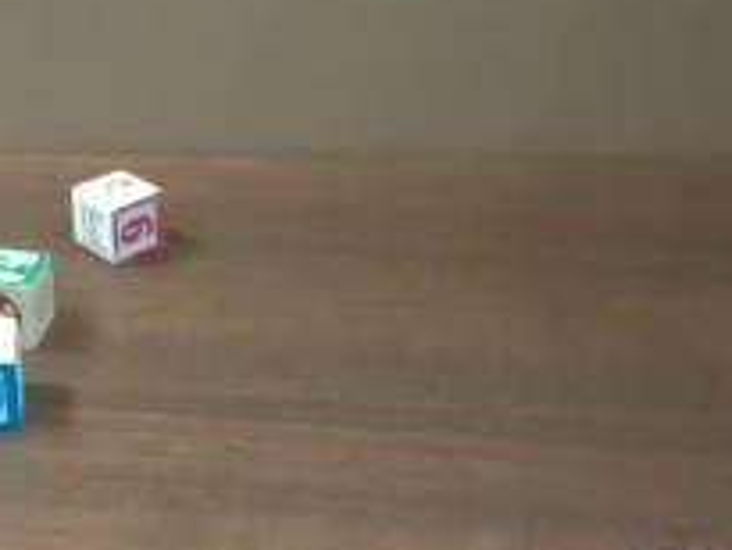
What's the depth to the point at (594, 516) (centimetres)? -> 39.3 centimetres
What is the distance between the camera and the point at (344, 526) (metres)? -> 0.378 metres
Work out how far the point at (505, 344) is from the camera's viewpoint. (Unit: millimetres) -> 477 millimetres
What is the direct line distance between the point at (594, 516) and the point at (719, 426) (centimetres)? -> 7.1 centimetres
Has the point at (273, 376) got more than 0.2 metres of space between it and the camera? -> yep
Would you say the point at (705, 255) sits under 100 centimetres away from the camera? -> yep
